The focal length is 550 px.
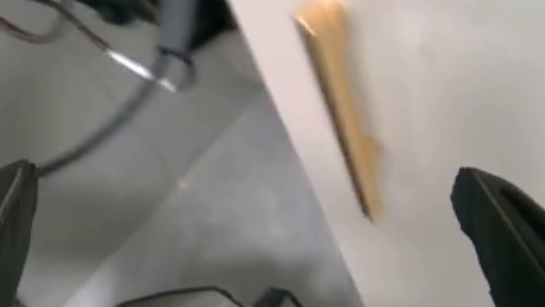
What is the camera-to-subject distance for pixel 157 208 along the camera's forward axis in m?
1.033

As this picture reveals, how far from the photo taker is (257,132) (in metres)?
1.054

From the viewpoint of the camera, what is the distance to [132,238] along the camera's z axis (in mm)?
1031

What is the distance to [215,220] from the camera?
3.282 ft

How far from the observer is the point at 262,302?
2.522 ft

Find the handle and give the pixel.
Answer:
(341,105)

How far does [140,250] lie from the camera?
102.3 cm

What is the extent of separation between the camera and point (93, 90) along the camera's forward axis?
0.833 m

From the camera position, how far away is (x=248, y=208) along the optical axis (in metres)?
0.989
